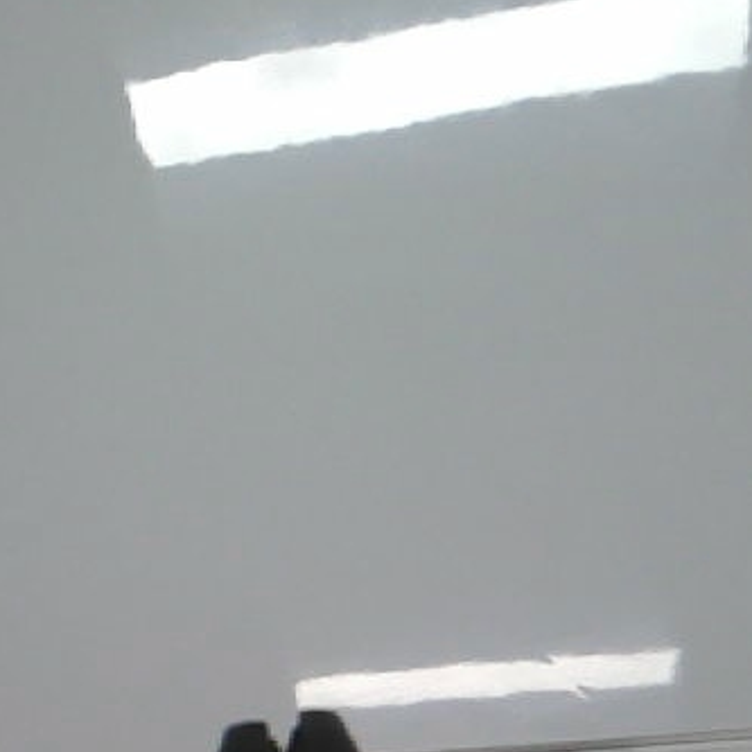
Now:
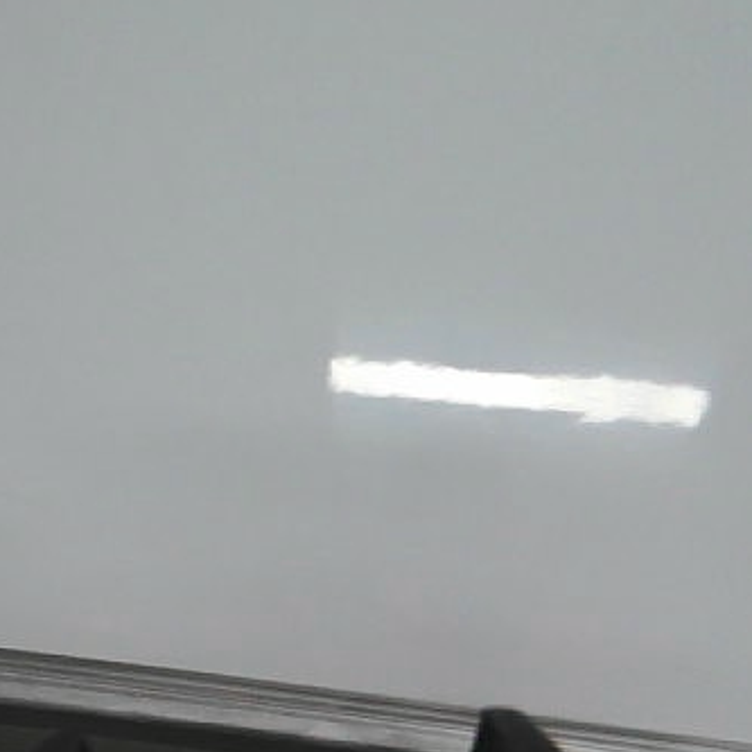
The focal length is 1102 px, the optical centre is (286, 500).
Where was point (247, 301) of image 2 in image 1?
[86, 371]
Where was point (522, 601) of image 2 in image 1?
[426, 622]
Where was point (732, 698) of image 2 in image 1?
[678, 684]
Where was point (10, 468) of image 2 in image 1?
out of view
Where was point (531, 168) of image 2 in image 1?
[340, 196]
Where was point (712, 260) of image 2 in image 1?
[530, 242]
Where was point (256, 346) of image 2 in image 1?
[101, 413]
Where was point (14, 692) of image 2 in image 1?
out of view
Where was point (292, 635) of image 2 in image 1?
[184, 714]
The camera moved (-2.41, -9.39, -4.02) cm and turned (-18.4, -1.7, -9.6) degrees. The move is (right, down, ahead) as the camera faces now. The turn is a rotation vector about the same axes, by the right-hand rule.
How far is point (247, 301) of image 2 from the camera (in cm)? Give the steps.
Match in image 1: (86, 371)
Lens distortion: small
Corrected for the turn = (86, 371) rotated by (18.4, 1.7, 9.6) degrees = (160, -46)
Shift in y = -46 - 301 = -347 px
Pixels from centre = -46 - 500 = -546 px
Depth = (focal length · move down - pixels from centre · move ahead) / shift = (1102 · (-9.39) - (-546) · (-4.02)) / (-347) = (-10347.78 - 2194.92) / (-347) = -12542.7 / (-347) = 36.1 cm
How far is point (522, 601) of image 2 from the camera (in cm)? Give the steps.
Match in image 1: (426, 622)
Lens distortion: small
Corrected for the turn = (426, 622) rotated by (18.4, 1.7, 9.6) degrees = (469, 291)
Shift in y = 291 - 601 = -310 px
Pixels from centre = 291 - 500 = -209 px
Depth = (focal length · move down - pixels from centre · move ahead) / shift = (1102 · (-9.39) - (-209) · (-4.02)) / (-310) = (-10347.78 - 840.18) / (-310) = -11187.96 / (-310) = 36.1 cm
